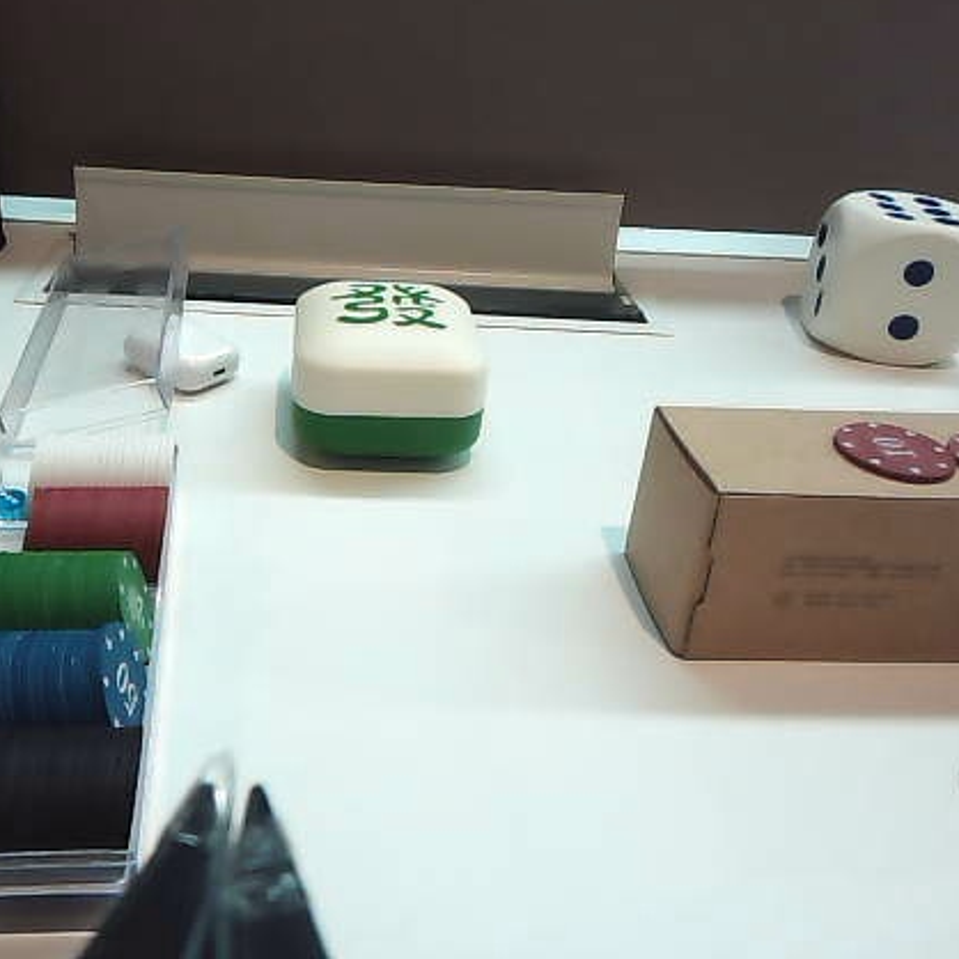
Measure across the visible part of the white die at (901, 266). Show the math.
True span ≈ 10.1 cm
Opposite edges: (885, 361), (915, 194)
Span in the image = √((915 − 885)² + (361 − 194)²) = 170 px
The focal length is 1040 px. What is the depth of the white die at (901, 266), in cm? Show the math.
Distance from the camera = focal length × true span / span in the image = 1040 × 10.1 / 170 = 61.8 cm
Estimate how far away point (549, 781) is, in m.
0.311
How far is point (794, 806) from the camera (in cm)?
30.7
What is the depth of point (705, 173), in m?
0.727
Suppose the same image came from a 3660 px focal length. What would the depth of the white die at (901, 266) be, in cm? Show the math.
Distance from the camera = focal length × true span / span in the image = 3660 × 10.1 / 170 = 217.4 cm
